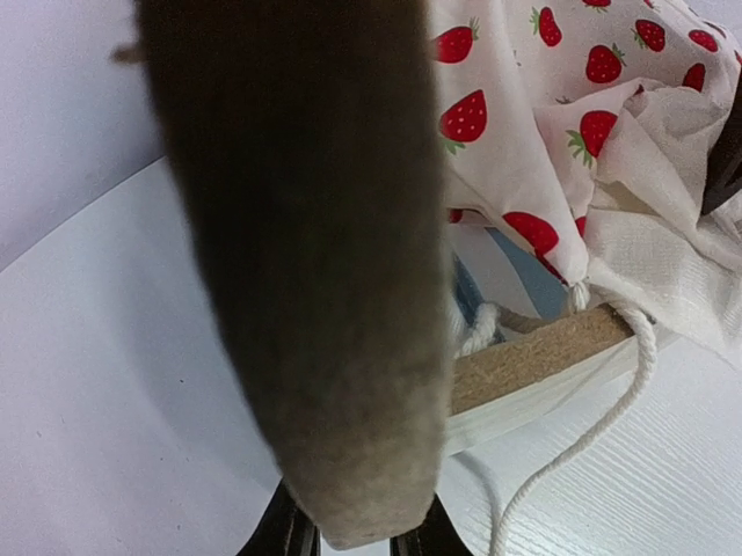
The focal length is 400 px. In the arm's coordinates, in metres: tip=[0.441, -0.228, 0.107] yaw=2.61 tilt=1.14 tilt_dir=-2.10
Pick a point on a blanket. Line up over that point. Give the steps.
Blanket: at (510, 139)
Where the gripper would land: (359, 510)
Error right in the image ≈ 0.043 m
Error up in the image ≈ 0.073 m
Image right, in the arm's axes = (cos(yaw), sin(yaw)) = (cos(2.61), sin(2.61)) = (-0.862, 0.507)
Image up, in the arm's axes = (-sin(yaw), cos(yaw)) = (-0.507, -0.862)
Move = error right × image right + error up × image up = 0.043 × (-0.862, 0.507) + 0.073 × (-0.507, -0.862) = (-0.074, -0.041) m
New position = tip + move = (0.441, -0.228) + (-0.074, -0.041) = (0.367, -0.269) m
Distance to move = √((-0.074)² + (-0.041)²) = 0.085 m
Already lined up (within 0.02 m)? 0.085 ≥ 0.02, so no
